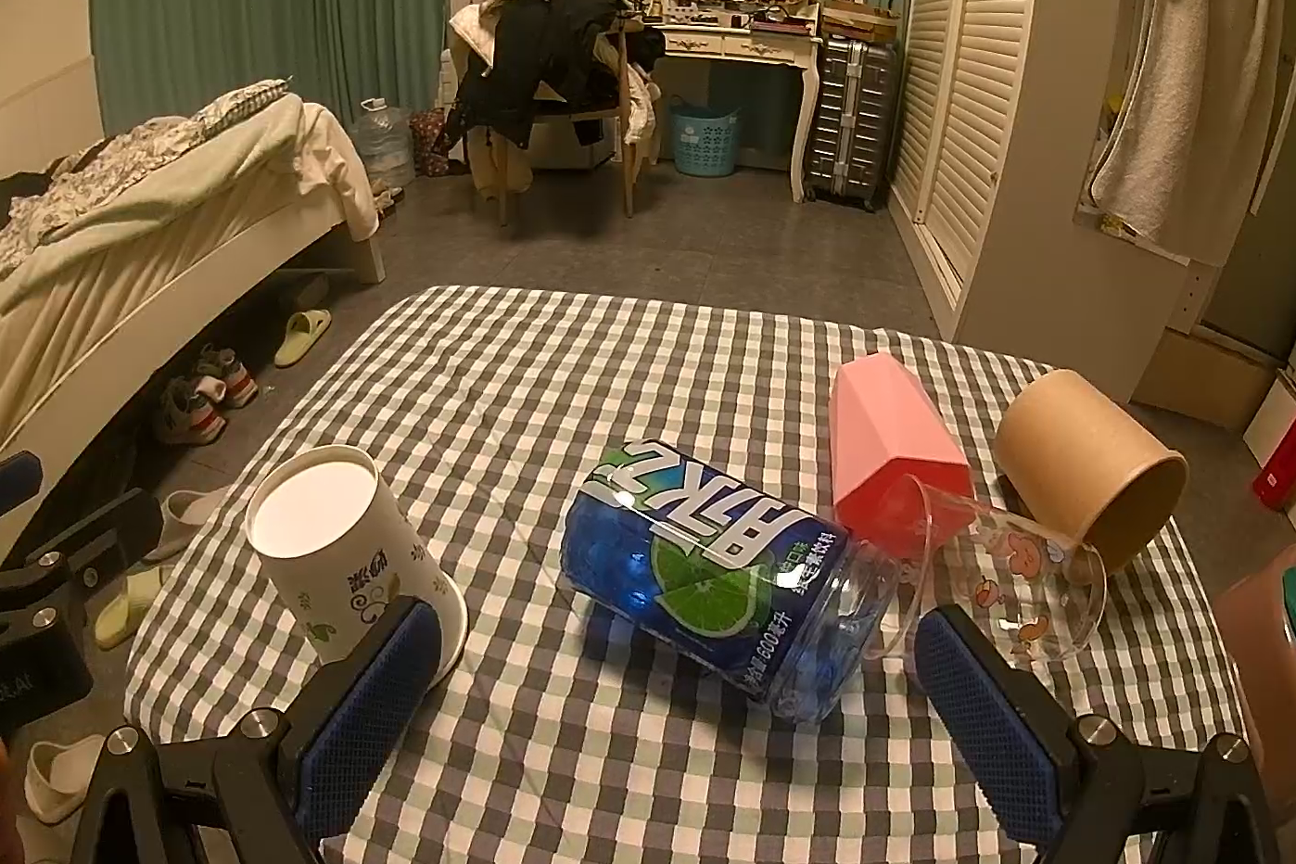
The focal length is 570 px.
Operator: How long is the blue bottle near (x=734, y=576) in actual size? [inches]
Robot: around 4.3 in
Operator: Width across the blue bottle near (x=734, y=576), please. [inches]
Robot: around 2.3 in
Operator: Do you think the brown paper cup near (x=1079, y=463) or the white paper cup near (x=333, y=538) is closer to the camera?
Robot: the white paper cup
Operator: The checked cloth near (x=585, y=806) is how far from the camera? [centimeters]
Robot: around 16.3 cm
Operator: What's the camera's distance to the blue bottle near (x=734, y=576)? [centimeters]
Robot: around 16.8 cm
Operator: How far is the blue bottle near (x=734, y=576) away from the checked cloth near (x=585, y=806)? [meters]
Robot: around 0.096 m
